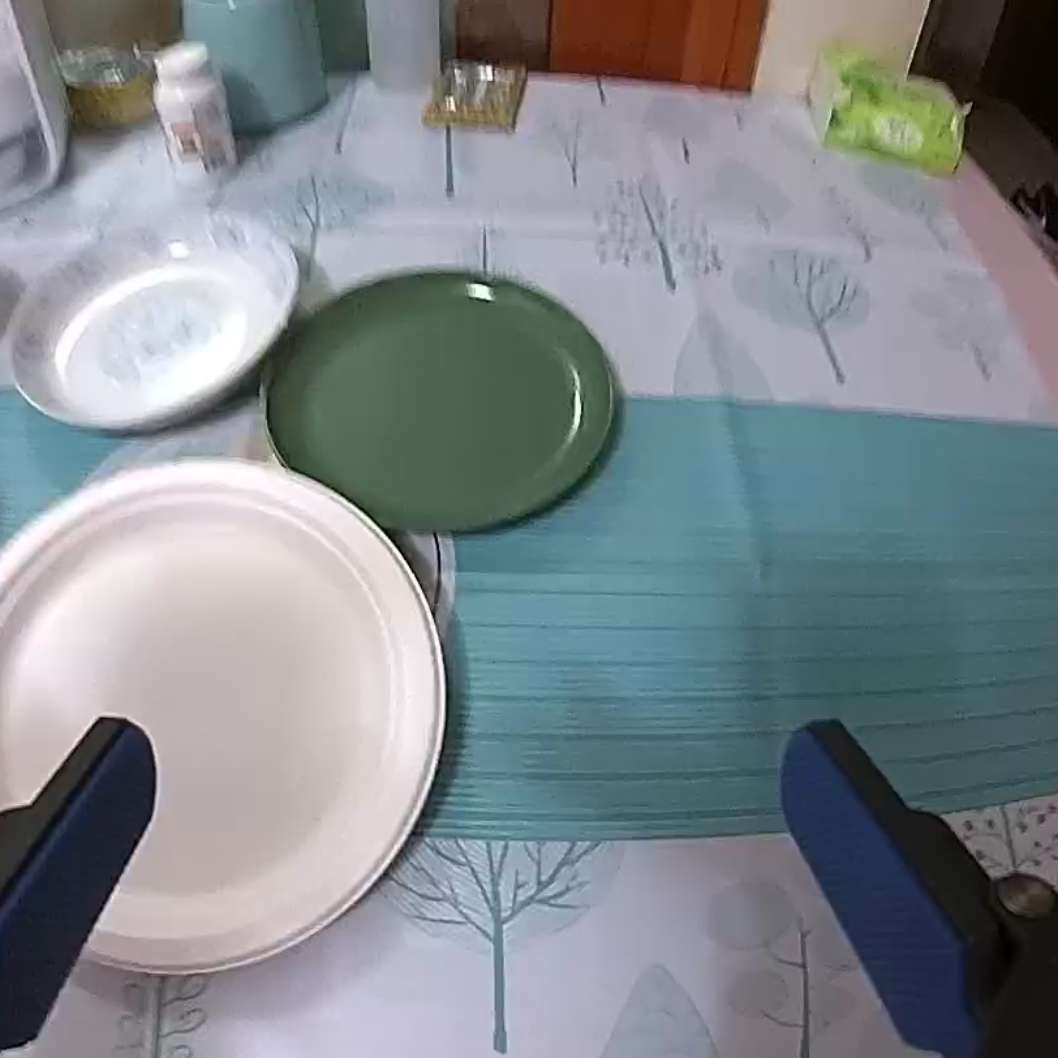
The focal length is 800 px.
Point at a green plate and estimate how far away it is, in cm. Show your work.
Position in the image: (441, 400)
Edges: (263, 402), (623, 402)
Apparent size = 623 - 263 = 360 px
Real size ≈ 18.2 cm
Depth = focal length × real size / apparent size = 800 × 18.2 / 360 = 40.4 cm
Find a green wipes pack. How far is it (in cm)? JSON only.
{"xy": [887, 111], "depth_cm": 56.3}
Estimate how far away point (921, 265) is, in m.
0.498
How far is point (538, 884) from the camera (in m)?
0.280
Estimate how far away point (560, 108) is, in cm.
60.5
